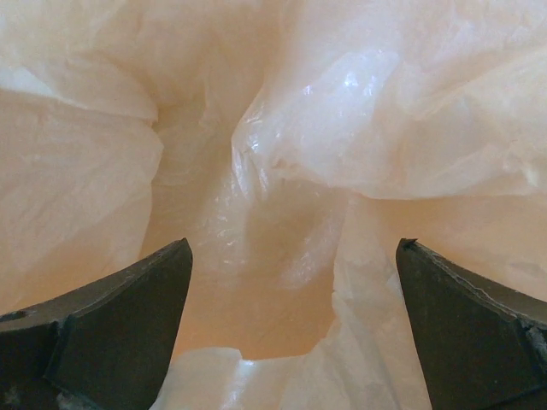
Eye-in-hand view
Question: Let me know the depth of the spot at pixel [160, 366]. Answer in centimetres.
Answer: 11.8 cm

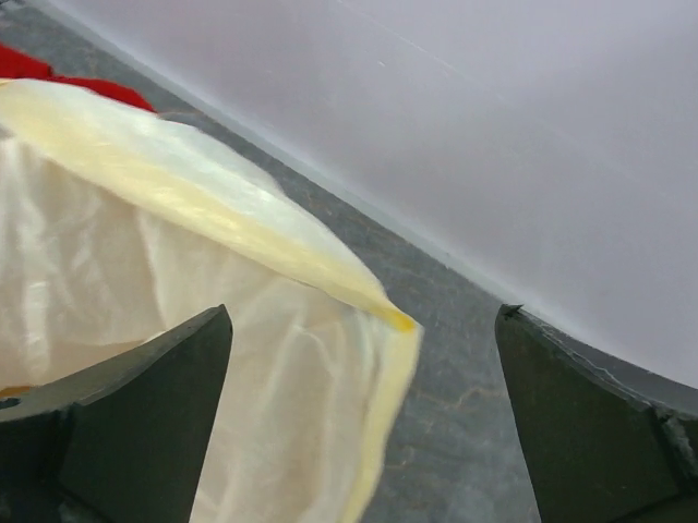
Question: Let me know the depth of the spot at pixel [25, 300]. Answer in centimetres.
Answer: 24.1 cm

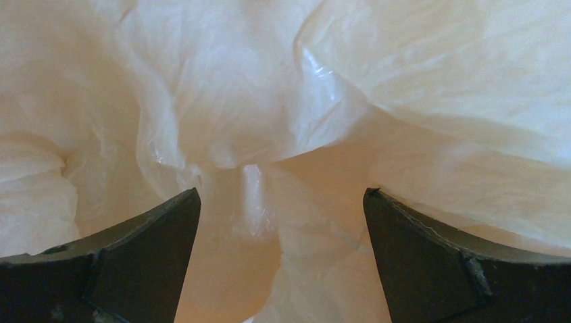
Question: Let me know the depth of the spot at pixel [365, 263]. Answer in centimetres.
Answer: 15.4 cm

